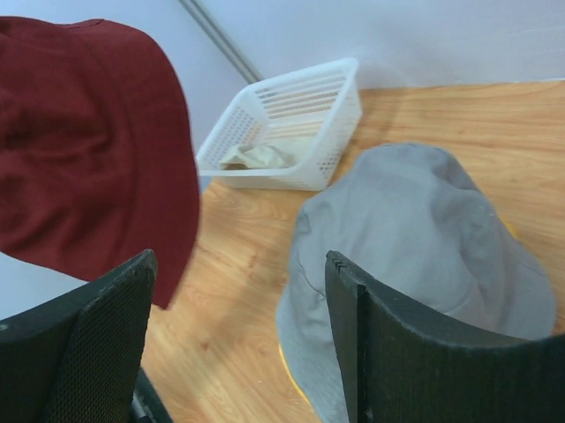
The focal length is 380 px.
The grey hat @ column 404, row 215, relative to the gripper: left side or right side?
That's right.

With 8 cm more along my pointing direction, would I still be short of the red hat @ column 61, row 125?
Yes.

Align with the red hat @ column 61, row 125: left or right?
Left, that's it.

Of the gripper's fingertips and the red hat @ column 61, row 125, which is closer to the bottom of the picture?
The gripper's fingertips are nearer the bottom of the picture than the red hat @ column 61, row 125.

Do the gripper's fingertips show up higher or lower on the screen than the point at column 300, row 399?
In the 2D image, the gripper's fingertips appear higher than the point at column 300, row 399.

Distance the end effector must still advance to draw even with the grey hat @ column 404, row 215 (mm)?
That'd be 67 mm.

